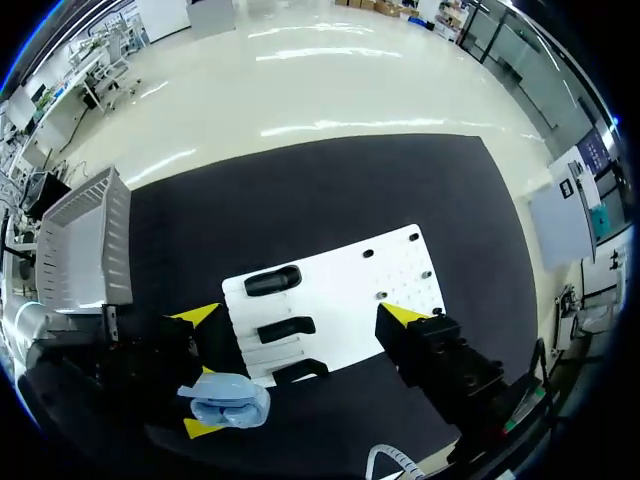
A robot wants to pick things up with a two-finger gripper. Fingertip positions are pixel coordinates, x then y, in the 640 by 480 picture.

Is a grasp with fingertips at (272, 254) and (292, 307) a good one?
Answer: Yes

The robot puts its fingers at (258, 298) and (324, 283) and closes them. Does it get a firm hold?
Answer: No

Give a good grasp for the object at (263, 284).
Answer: [[269, 264], [279, 300]]

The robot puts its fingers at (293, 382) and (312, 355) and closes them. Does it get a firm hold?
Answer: No

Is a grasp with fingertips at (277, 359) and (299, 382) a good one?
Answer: Yes

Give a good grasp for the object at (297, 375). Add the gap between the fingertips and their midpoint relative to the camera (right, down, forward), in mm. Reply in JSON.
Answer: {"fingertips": [[294, 355], [305, 383]], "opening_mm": 42, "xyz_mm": [-10, 166, 220]}

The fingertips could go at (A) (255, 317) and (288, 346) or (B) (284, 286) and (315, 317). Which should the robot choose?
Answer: A

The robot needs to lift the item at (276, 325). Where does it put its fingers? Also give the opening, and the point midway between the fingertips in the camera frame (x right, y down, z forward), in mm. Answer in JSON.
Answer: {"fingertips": [[281, 310], [291, 342]], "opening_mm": 43, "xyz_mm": [-26, 114, 240]}

